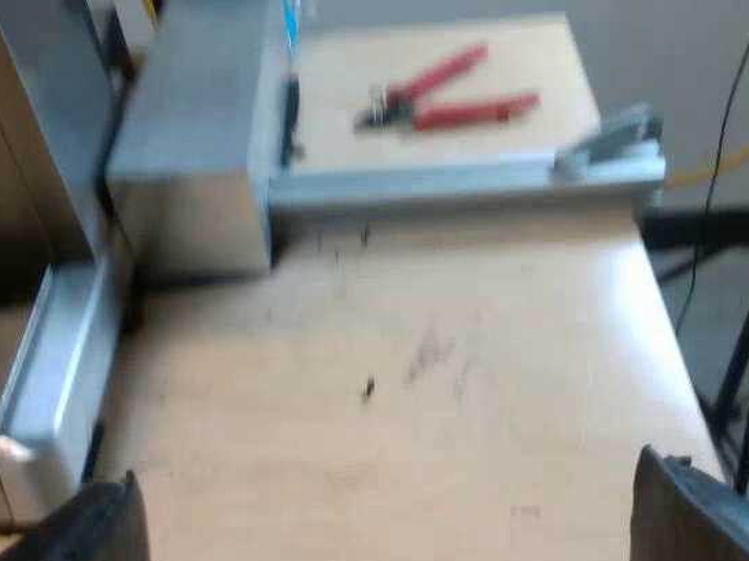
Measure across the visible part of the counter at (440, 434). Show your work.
Real span ≈ 30.0 cm
Opposite edges: (107, 434), (707, 434)
Span in the image = 707 − 107 = 600 px
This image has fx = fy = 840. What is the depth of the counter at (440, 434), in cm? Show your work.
Depth = focal length × real span / span in the image = 840 × 30.0 / 600 = 42.0 cm
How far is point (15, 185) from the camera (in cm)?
41.5
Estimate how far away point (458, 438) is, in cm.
41.8
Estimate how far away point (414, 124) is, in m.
0.60
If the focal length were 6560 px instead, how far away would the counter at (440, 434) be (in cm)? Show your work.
Depth = focal length × real span / span in the image = 6560 × 30.0 / 600 = 328.0 cm
